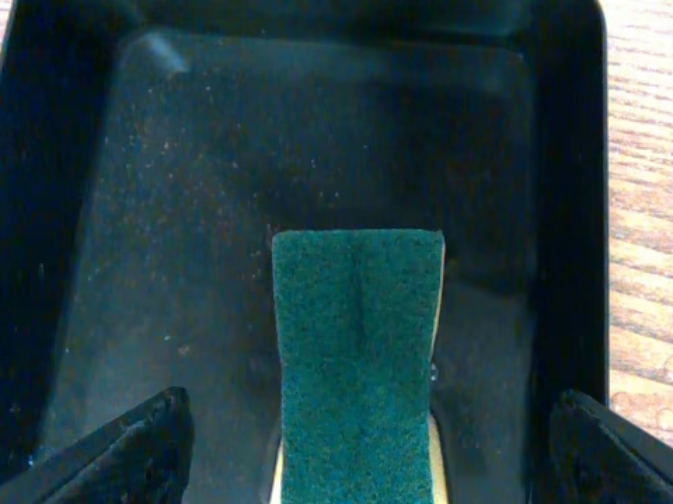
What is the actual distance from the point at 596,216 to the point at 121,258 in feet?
0.545

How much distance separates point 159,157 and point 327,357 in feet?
0.348

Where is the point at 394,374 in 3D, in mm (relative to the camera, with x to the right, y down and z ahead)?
(18, 37, 137)

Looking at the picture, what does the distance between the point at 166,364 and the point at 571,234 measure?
0.487 feet

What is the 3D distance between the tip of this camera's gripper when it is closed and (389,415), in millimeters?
43

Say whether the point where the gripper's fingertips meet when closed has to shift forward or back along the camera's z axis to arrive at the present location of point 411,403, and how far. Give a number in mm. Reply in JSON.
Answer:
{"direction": "forward", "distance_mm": 40}

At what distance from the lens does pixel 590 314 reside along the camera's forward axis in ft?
0.426

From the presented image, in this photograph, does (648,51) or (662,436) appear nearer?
(662,436)

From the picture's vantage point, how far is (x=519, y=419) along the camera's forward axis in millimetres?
153

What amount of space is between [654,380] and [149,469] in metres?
0.165

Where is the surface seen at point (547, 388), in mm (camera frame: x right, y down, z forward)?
(72, 46, 149)

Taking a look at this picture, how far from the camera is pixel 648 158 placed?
0.171 m

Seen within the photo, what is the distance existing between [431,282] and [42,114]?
0.464 ft

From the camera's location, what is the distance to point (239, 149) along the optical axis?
0.182m

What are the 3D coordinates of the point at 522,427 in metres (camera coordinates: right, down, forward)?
(0.064, 0.061, 0.152)

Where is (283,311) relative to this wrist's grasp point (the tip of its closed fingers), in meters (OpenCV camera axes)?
(-0.023, -0.016, 0.047)

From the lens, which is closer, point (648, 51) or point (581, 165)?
point (581, 165)

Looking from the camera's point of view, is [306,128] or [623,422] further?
[306,128]

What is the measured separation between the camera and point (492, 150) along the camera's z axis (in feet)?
0.569

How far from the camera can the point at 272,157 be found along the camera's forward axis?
0.181 m

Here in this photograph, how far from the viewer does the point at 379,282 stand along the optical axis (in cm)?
14.2

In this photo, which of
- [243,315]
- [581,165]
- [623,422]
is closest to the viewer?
[623,422]

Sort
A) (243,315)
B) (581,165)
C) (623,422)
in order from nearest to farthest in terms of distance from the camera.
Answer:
(623,422) < (581,165) < (243,315)

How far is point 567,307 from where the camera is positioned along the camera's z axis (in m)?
0.143

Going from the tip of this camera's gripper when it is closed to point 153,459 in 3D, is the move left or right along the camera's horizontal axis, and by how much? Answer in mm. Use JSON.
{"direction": "left", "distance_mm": 39}

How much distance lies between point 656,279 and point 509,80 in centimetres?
9.6

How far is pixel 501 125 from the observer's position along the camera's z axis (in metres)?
0.175
